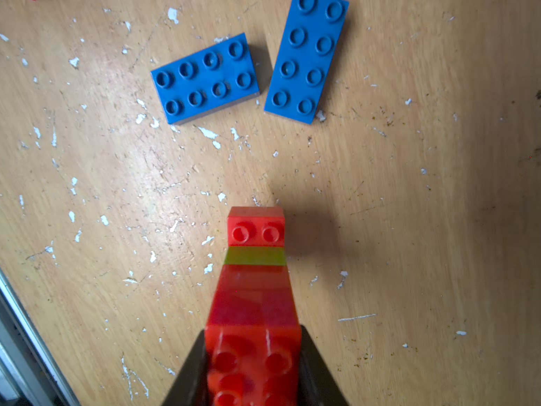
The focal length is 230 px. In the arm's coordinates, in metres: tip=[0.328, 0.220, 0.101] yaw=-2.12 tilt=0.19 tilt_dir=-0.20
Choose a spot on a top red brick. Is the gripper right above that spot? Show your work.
Top red brick: at (253, 347)
Going straight down, the gripper lands at: (246, 341)
Gap right in the picture ≈ 0.003 m
Gap up in the picture ≈ 0.016 m, after correcting for the viewing angle (in raw pixels, the point is below the landing spot)
Picture right, in the arm's axes = (cos(yaw), sin(yaw)) = (cos(-2.12), sin(-2.12)) = (-0.522, -0.853)
Picture up, in the arm's axes = (-sin(yaw), cos(yaw)) = (0.853, -0.522)
Move = gap right · picture right + gap up · picture up = 0.003 · (-0.522, -0.853) + 0.016 · (0.853, -0.522) = (0.012, -0.011) m
Goal = tip + move = (0.328, 0.220) + (0.012, -0.011) = (0.340, 0.209) m
Length of the move = √(0.012² + (-0.011)²) = 0.016 m
Lined up (within 0.02 m)? 0.016 < 0.02, so yes
